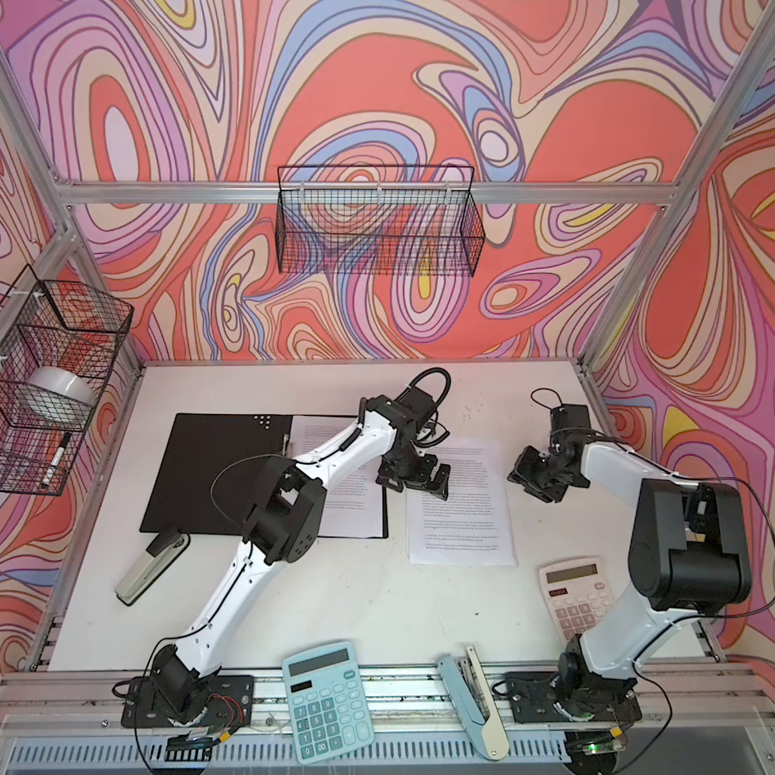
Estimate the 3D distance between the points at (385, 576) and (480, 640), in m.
0.191
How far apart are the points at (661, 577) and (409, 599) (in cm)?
46.3
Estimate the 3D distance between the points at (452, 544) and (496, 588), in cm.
10.9
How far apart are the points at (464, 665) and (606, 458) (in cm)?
39.7
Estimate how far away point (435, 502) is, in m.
0.980
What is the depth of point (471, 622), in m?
0.828
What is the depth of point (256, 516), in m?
0.648
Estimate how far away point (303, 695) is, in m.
0.733
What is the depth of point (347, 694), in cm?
73.6
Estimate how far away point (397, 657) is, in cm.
78.9
